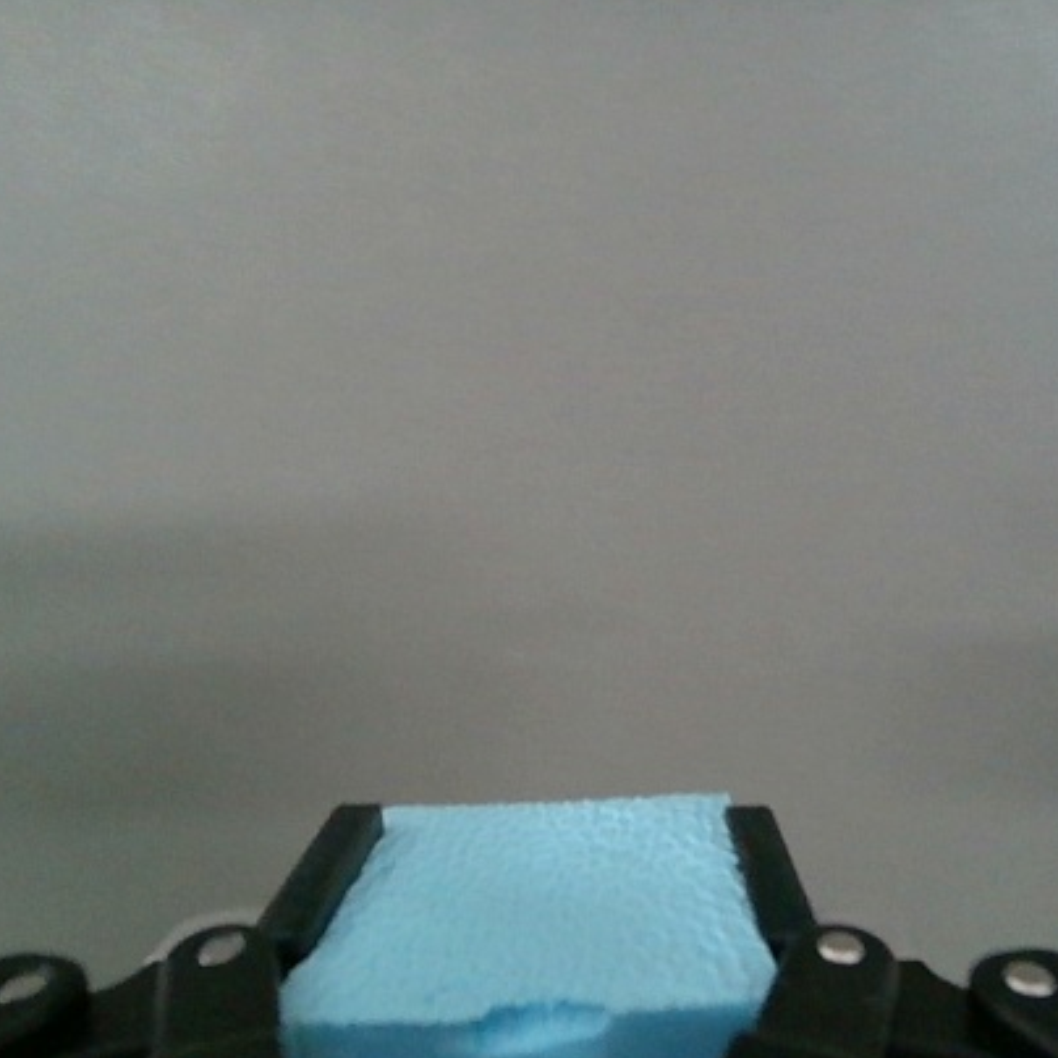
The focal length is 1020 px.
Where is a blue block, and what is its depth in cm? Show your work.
Position in the image: (530, 967)
Edge pixels: (302, 966), (773, 966)
Apparent size = 773 − 302 = 471 px
True size ≈ 5.6 cm
Depth = focal length × true size ÷ apparent size = 1020 × 5.6 ÷ 471 = 12.1 cm
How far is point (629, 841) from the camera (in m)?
0.147
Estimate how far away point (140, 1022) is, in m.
0.108
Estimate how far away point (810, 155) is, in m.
0.403
